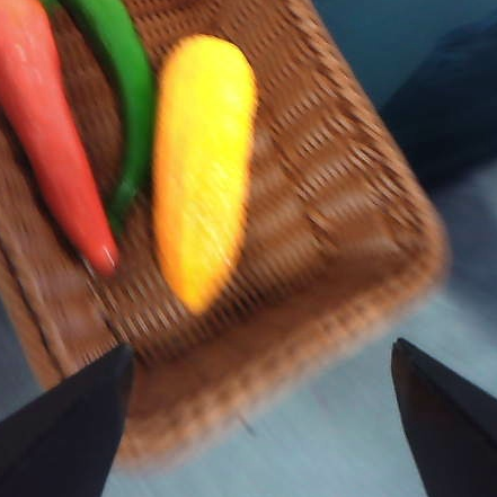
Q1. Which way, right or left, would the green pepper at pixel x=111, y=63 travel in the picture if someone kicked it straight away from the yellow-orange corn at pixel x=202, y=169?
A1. left

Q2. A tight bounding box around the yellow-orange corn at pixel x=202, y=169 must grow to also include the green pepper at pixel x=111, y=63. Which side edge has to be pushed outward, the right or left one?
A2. left

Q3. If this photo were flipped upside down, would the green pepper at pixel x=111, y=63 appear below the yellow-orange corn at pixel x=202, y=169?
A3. yes

